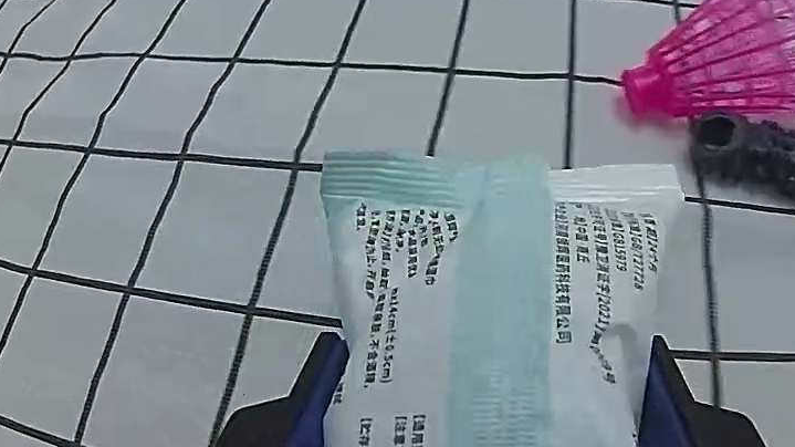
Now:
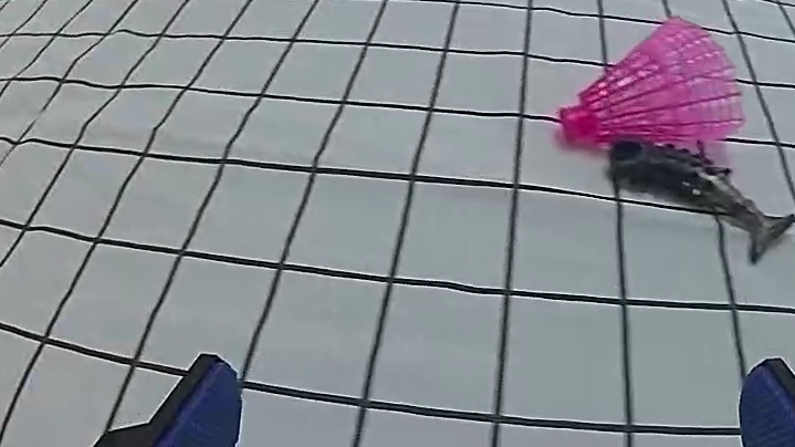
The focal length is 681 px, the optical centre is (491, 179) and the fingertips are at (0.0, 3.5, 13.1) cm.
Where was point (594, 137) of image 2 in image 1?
[669, 110]
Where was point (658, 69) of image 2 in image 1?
[754, 15]
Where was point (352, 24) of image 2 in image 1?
out of view
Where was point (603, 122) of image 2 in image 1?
[680, 86]
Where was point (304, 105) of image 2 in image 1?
[291, 71]
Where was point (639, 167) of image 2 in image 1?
[735, 156]
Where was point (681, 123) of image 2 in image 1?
[785, 91]
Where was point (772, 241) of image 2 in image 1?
out of view
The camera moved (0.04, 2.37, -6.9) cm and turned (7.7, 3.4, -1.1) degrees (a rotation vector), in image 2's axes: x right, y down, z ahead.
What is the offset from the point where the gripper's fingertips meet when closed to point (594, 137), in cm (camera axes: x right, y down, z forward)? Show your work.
In image 1: (669, 110)
Lens distortion: small
Without the rotation = (669, 110) rotated by (-7.7, -3.4, 1.1) degrees = (626, 205)
Parallax in y = 205 − 137 = 68 px
Pixels from centre = 205 − 179 = 26 px
Depth = (focal length × move down − pixels from centre × move ahead) ÷ parallax = (681 × 2.37 − 26 × (-6.9)) ÷ 68 = (1613.97 − (-179.4)) ÷ 68 = 1793.37 ÷ 68 = 26.4 cm
Right of the camera = (x − centre x) × depth ÷ focal length = (594 − 491) × 26.4 ÷ 681 = 4.0 cm
Down from the camera = (y − centre y) × depth ÷ focal length = (137 − 179) × 26.4 ÷ 681 = -1.6 cm
From the fingertips = (right, down, depth) − fingertips = (4.0, -1.6, 26.4) − (0.0, 3.5, 13.1) = (4.0, -5.1, 13.3) cm
Between the fingers? no
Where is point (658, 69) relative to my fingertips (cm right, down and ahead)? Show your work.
In image 1: (754, 15)
Lens distortion: too large to triangulate
Estimated depth ≈ 26.1 cm
Right of the camera ≈ 6.6 cm
Down from the camera ≈ -4.3 cm
From the fingertips = (right, down, depth) − fingertips = (6.6, -4.3, 26.1) − (0.0, 3.5, 13.1) = (6.6, -7.8, 13.0) cm
Between the fingers? no
